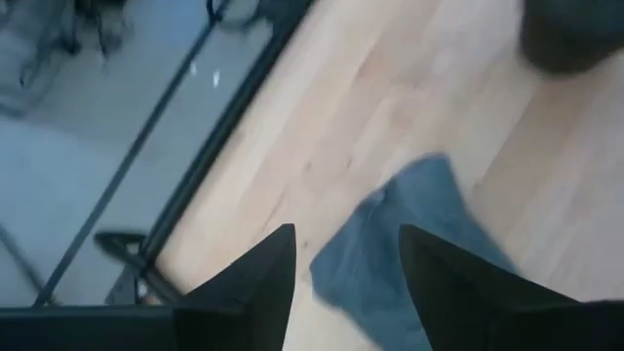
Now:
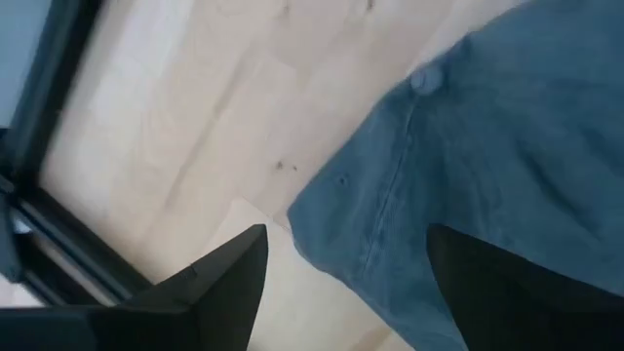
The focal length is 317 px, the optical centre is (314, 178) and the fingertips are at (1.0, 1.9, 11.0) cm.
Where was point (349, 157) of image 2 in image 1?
[341, 235]
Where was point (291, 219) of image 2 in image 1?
[311, 273]
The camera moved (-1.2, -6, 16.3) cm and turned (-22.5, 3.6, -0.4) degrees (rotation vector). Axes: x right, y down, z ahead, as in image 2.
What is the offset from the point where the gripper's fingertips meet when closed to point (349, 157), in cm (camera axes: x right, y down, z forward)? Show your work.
Match in image 1: (341, 235)
Lens distortion: small
With the camera's turn undone = (341, 235) rotated by (22.5, -3.6, 0.4) degrees = (321, 109)
Disparity in y = 109 − 157 = -48 px
Pixels from centre = 109 − 178 = -69 px
Depth = (focal length × move down − pixels from centre × move ahead) / disparity = (317 × (-6) − (-69) × 16.3) / (-48) = (-1902 − (-1124.7)) / (-48) = -777.3 / (-48) = 16.2 cm
Right of the camera = (x − centre x) × depth / focal length = (349 − 314) × 16.2 / 317 = 1.8 cm
Down from the camera = (y − centre y) × depth / focal length = (157 − 178) × 16.2 / 317 = -1.1 cm
Offset = (right, down, depth) − fingertips = (1.8, -1.1, 16.2) − (1.0, 1.9, 11.0) = (0.8, -3.0, 5.2) cm
Between the fingers? no
